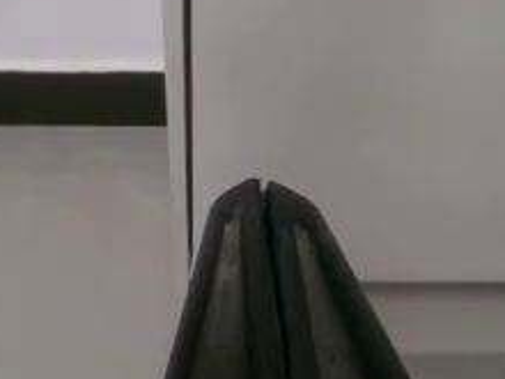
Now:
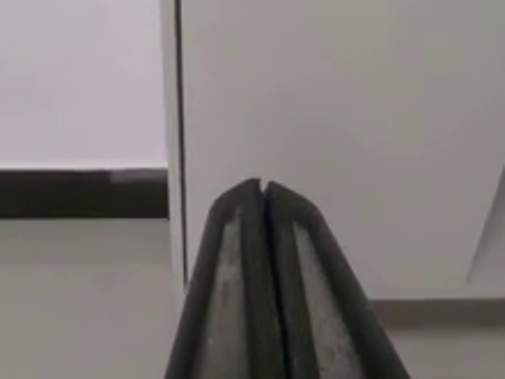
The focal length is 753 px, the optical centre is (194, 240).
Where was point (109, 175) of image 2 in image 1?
[97, 78]
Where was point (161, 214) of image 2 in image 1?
[160, 123]
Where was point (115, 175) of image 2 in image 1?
[106, 78]
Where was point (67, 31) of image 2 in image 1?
out of view
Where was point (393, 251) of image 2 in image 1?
[455, 238]
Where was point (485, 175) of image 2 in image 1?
out of view
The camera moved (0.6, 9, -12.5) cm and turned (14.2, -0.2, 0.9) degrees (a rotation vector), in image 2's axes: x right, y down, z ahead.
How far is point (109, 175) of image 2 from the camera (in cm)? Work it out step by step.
In image 1: (97, 78)
Lens distortion: small
With the camera's turn undone = (97, 78) rotated by (-14.2, 0.2, -0.9) degrees = (101, 269)
Parallax in y = 269 - 175 = 94 px
Pixels from centre = 269 - 240 = 29 px
Depth = (focal length · move down - pixels from centre · move ahead) / parallax = (753 · 9 - 29 · (-12.5)) / 94 = (6777 - (-362.5)) / 94 = 7139.5 / 94 = 76.0 cm
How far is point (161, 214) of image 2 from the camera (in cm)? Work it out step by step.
In image 1: (160, 123)
Lens distortion: small
With the camera's turn undone = (160, 123) rotated by (-14.2, 0.2, -0.9) degrees = (163, 311)
Parallax in y = 311 - 214 = 97 px
Pixels from centre = 311 - 240 = 71 px
Depth = (focal length · move down - pixels from centre · move ahead) / parallax = (753 · 9 - 71 · (-12.5)) / 97 = (6777 - (-887.5)) / 97 = 7664.5 / 97 = 79.0 cm
